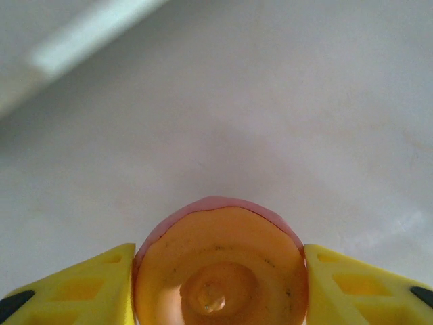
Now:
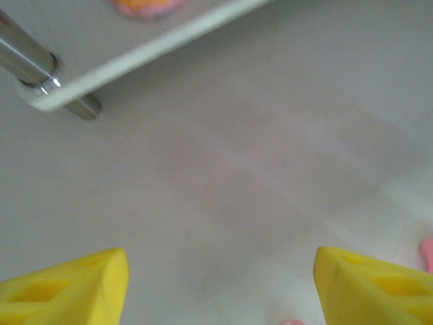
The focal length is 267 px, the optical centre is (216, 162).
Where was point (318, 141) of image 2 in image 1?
[334, 178]
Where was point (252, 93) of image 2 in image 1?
[230, 106]
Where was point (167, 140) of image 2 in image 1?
[108, 193]
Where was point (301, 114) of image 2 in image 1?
[308, 135]
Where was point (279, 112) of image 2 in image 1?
[274, 134]
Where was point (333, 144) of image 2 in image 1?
[356, 180]
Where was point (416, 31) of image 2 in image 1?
out of view
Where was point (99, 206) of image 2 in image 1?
hidden
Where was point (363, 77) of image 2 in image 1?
[409, 63]
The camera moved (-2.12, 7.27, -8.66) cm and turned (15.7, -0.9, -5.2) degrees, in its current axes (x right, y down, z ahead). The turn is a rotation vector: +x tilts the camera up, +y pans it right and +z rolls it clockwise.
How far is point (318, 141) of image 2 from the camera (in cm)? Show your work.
Match in image 1: (334, 178)
Lens distortion: small
Corrected for the turn = (334, 178) rotated by (-15.7, 0.9, 5.2) degrees = (341, 267)
Parallax in y = 267 - 141 = 126 px
Pixels from centre = 267 - 162 = 105 px
Depth = (focal length * move down - pixels from centre * move ahead) / parallax = (267 * 7.27 - 105 * (-8.66)) / 126 = (1941.09 - (-909.3)) / 126 = 2850.39 / 126 = 22.6 cm
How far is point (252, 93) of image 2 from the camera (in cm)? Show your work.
Match in image 1: (230, 106)
Lens distortion: small
Corrected for the turn = (230, 106) rotated by (-15.7, 0.9, 5.2) degrees = (236, 182)
Parallax in y = 182 - 93 = 89 px
Pixels from centre = 182 - 162 = 20 px
Depth = (focal length * move down - pixels from centre * move ahead) / parallax = (267 * 7.27 - 20 * (-8.66)) / 89 = (1941.09 - (-173.2)) / 89 = 2114.29 / 89 = 23.8 cm
